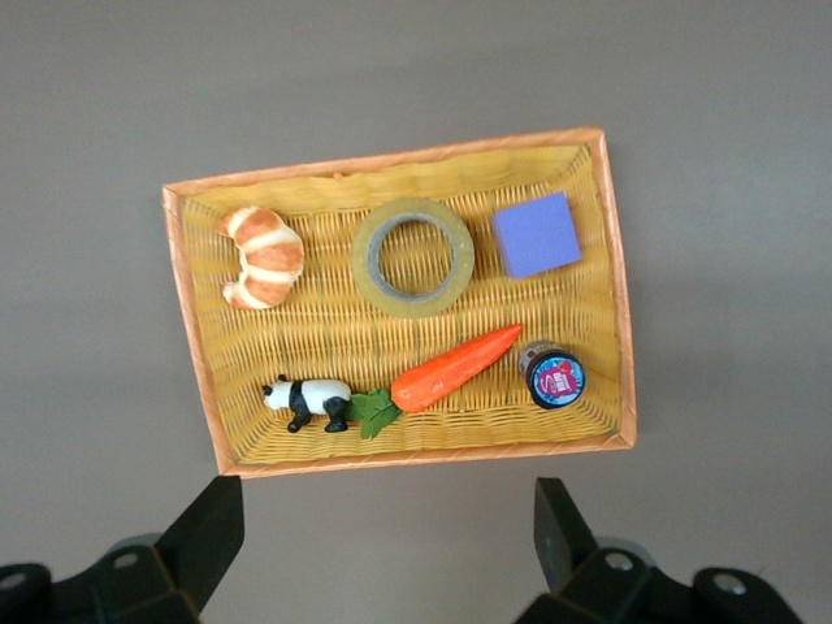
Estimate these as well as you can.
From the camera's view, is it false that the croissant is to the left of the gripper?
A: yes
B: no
B
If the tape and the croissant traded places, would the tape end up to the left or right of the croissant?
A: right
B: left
B
